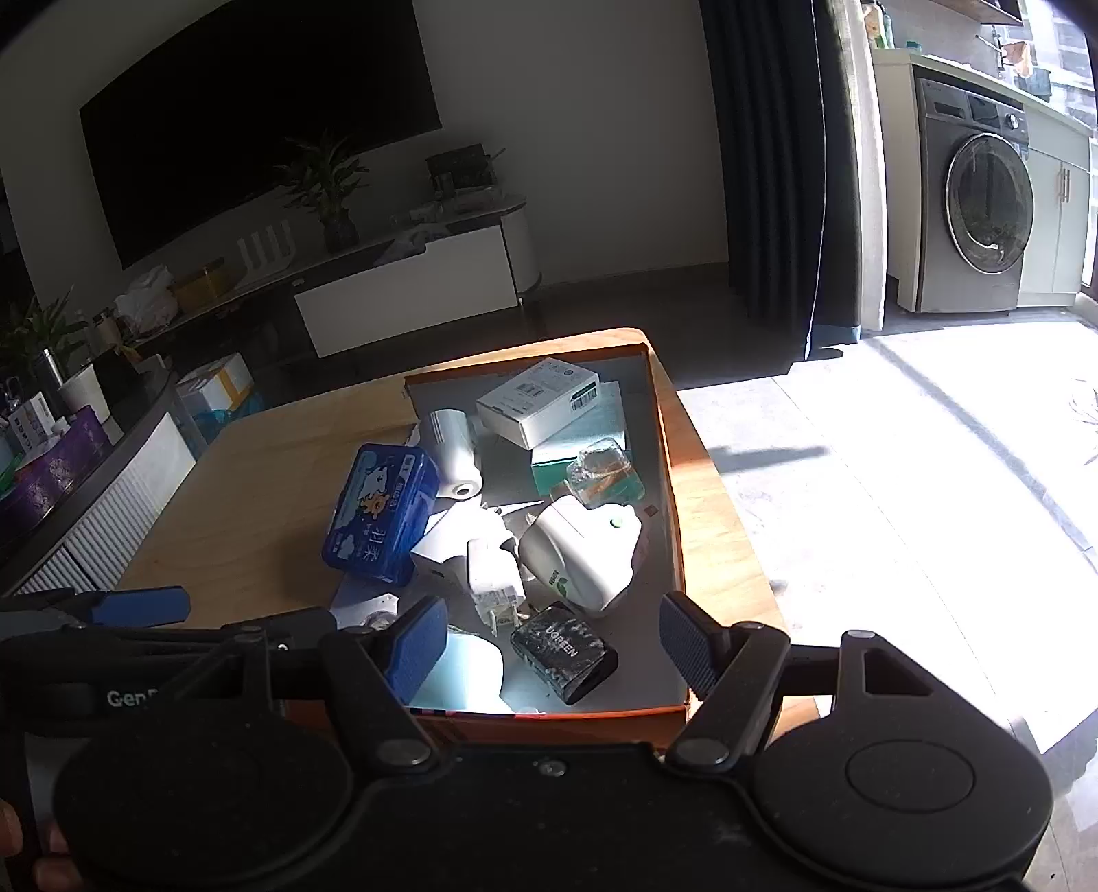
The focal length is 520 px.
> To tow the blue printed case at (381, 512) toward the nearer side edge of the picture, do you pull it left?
Yes
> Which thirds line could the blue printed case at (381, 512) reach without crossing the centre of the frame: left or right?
Left
